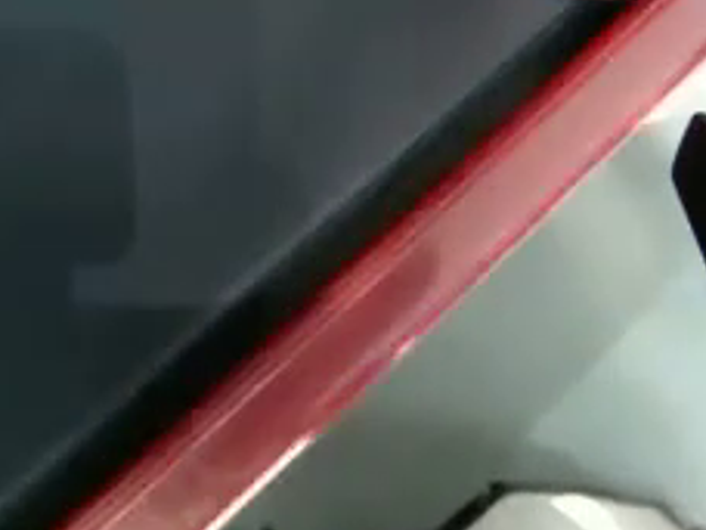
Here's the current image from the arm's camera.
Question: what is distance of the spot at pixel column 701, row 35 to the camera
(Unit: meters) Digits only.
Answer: 0.252

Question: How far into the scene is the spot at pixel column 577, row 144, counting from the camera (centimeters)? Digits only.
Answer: 23.5

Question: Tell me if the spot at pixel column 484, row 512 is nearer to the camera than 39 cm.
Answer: No

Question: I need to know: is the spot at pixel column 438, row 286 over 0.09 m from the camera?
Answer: Yes

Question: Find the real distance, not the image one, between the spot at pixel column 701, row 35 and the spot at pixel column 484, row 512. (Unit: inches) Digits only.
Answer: 28.6

